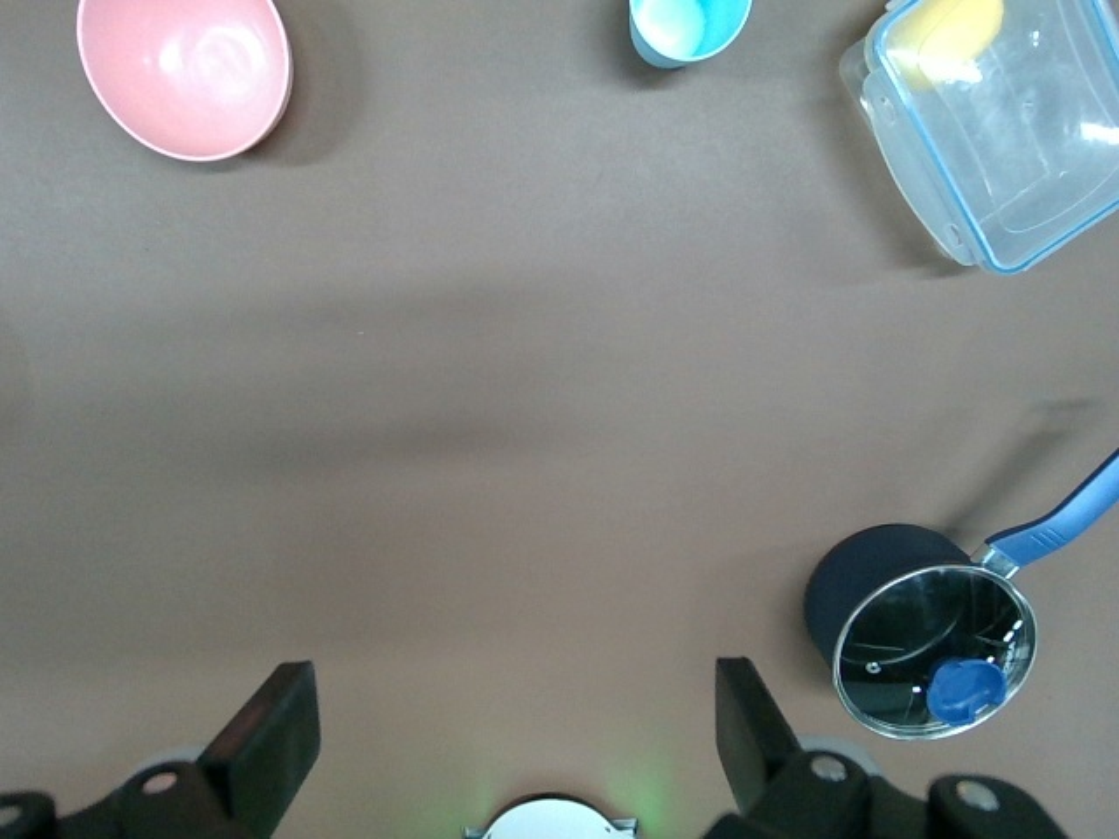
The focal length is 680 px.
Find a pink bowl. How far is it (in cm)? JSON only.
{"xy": [186, 76], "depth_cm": 48.3}
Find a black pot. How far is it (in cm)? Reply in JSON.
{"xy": [918, 626], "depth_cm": 60.5}
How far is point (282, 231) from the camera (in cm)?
53.1
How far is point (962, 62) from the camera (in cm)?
45.0
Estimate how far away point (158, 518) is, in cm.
60.0
